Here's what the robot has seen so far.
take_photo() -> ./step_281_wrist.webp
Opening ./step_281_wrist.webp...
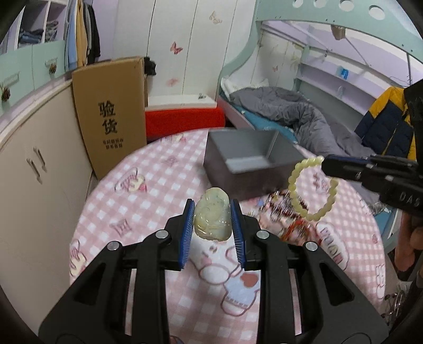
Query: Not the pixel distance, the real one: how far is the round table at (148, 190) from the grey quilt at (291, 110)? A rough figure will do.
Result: 124 cm
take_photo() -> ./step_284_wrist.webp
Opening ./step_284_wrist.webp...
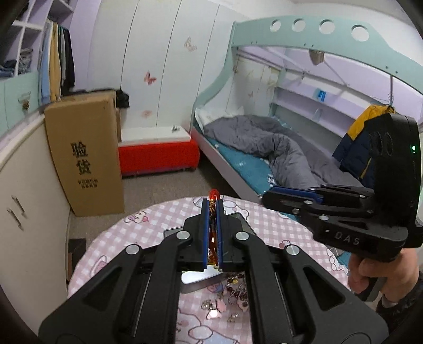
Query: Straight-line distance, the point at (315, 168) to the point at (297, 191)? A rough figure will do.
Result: 120 cm
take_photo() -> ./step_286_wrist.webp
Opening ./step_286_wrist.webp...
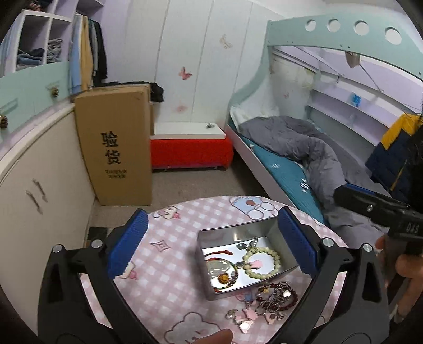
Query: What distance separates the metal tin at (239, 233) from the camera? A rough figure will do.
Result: 24 cm
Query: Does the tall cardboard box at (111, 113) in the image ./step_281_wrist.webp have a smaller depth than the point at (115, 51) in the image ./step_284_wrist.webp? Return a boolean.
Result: true
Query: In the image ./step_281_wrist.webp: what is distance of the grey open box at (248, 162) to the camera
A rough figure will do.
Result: 31 cm
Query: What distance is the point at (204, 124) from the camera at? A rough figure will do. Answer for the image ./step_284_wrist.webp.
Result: 154 cm
